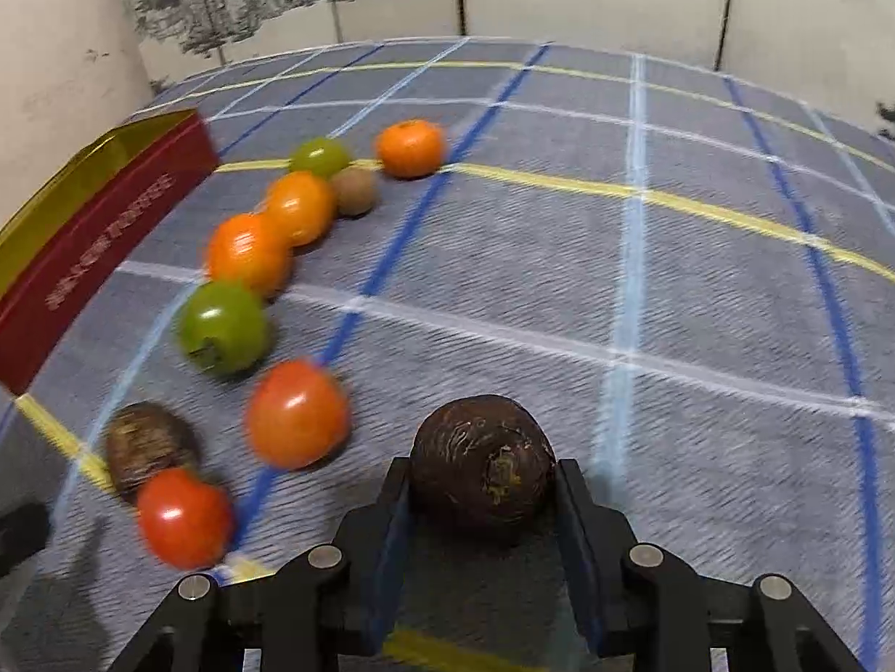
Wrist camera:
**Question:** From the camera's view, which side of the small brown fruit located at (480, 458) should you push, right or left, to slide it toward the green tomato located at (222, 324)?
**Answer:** right

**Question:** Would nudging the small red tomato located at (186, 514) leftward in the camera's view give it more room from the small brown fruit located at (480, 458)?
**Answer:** yes

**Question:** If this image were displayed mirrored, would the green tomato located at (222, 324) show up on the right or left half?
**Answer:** right

